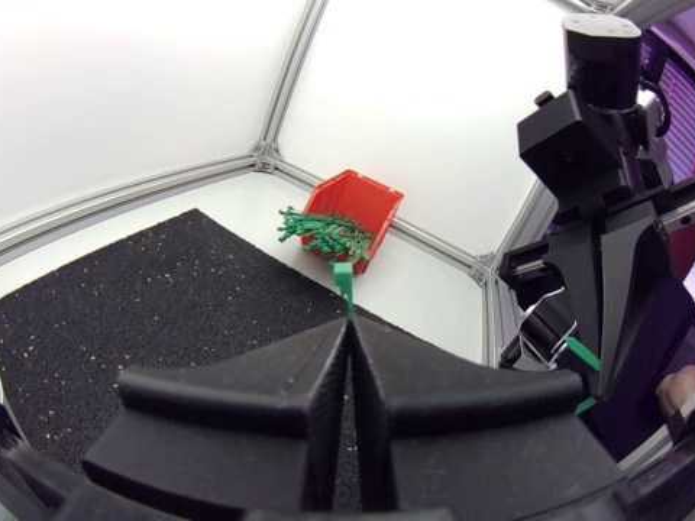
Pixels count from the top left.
Input: The surface at [228, 343] is how far from the camera? Tell me briefly.
Output: The camera is 36.5 centimetres from the surface at [228, 343].
Input: Which is nearer in depth, the surface at [188, 232] or the surface at [497, 122]? Tell me briefly.
Output: The surface at [188, 232] is the nearer one.
Input: As seen in the photo, which lies farther from the camera: the surface at [144, 294] or the surface at [568, 142]? Tell me briefly.
Output: Farther: the surface at [144, 294]
Input: How far are the surface at [188, 232] and the surface at [144, 294] from each other? Tell me briefly.
Output: About 16.9 centimetres, straight-line.
